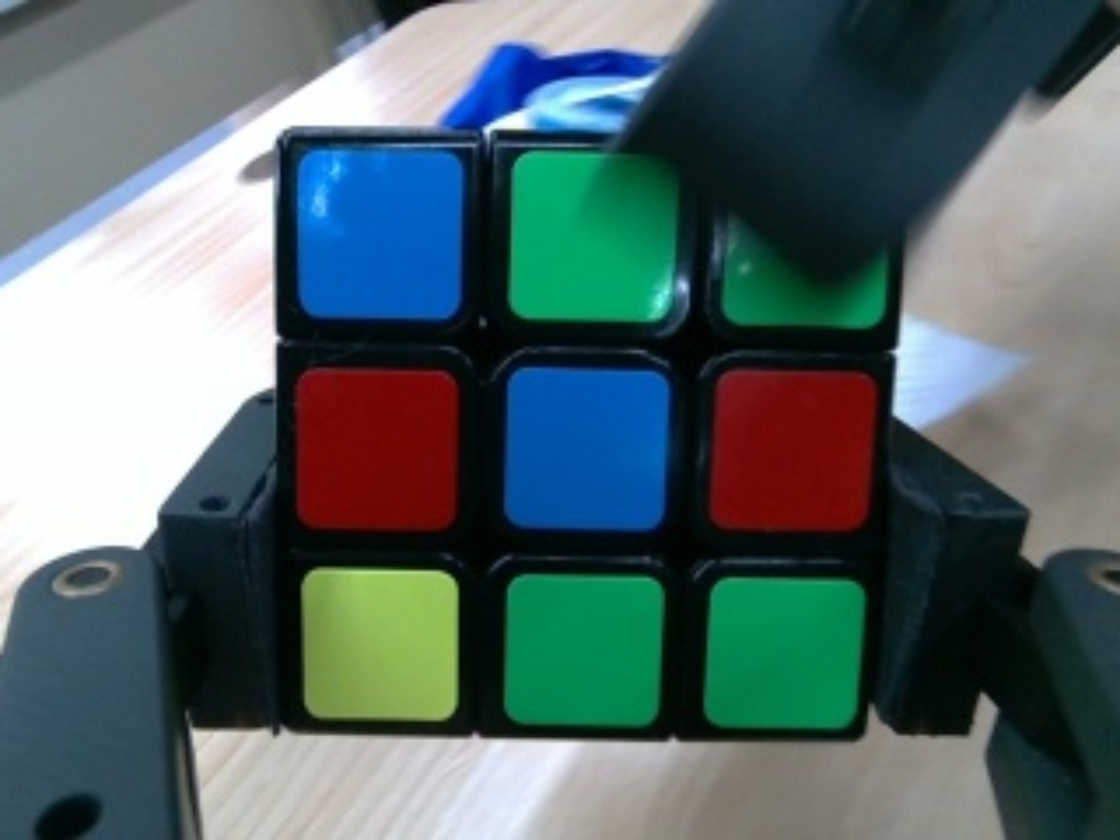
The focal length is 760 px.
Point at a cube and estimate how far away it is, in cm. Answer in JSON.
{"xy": [579, 428], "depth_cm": 7.9}
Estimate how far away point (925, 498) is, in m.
0.074
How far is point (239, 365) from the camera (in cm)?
30.8
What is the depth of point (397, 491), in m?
0.081
